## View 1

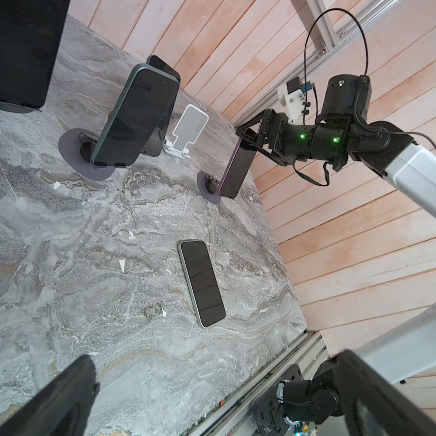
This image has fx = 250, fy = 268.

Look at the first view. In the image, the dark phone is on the left.
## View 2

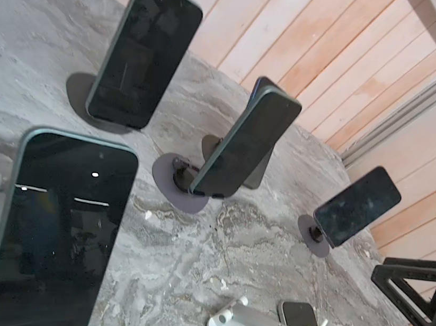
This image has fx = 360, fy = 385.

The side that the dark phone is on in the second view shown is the right.
